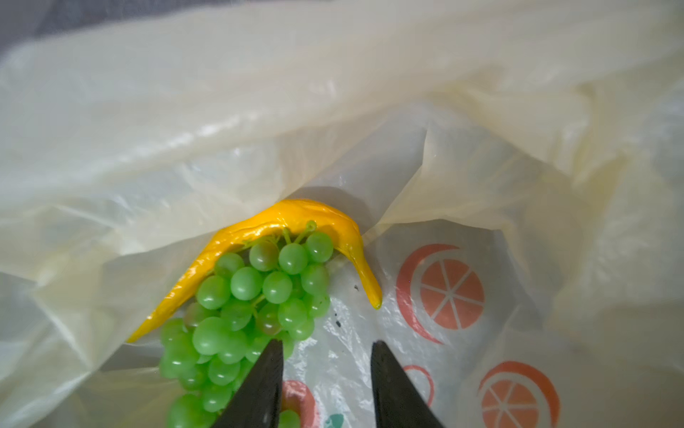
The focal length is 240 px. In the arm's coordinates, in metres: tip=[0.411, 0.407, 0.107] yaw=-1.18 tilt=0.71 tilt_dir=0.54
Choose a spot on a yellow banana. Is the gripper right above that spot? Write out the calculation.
Yellow banana: pixel (296, 218)
Spot straight below the gripper: (340, 315)
Error right in the image: about -0.023 m
Error up in the image: about 0.062 m
Image right, in the arm's axes = (cos(yaw), sin(yaw)) = (cos(-1.18), sin(-1.18)) = (0.381, -0.925)
Image up, in the arm's axes = (-sin(yaw), cos(yaw)) = (0.925, 0.381)
Move = error right * image right + error up * image up = -0.023 * (0.381, -0.925) + 0.062 * (0.925, 0.381) = (0.049, 0.045) m
New position = tip + move = (0.411, 0.407) + (0.049, 0.045) = (0.460, 0.452) m
Distance to move = sqrt(0.049^2 + 0.045^2) = 0.067 m
Lined up (within 0.02 m)? 0.067 >= 0.02, so no
